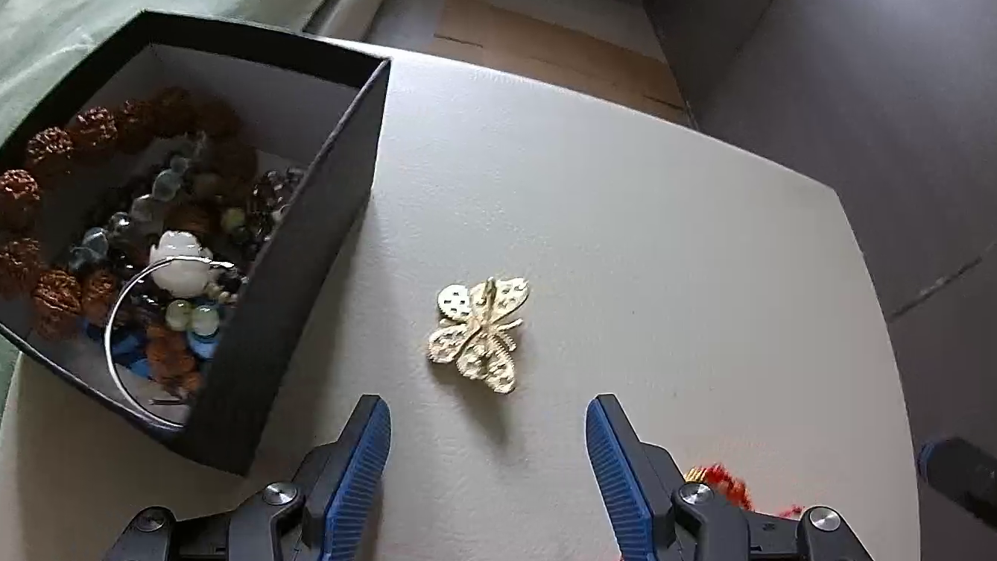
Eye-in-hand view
Query: If two balls were rolled at equal speed straight from the camera, one to the gold butterfly brooch and one to the white carved charm, which object would be hit first, the white carved charm or the gold butterfly brooch?
Result: the white carved charm
Query: If they were matching objects, which would take up more pixels in this wrist-camera shot, the gold butterfly brooch or the white carved charm?
Result: the white carved charm
Query: To guard the white carved charm against a sideways collision with the gold butterfly brooch, on which side of the white carved charm should a bumper go, right or left?
Result: right
Query: If the white carved charm slid into the gold butterfly brooch, which way would the gold butterfly brooch get knocked from the camera's view, right or left?
Result: right
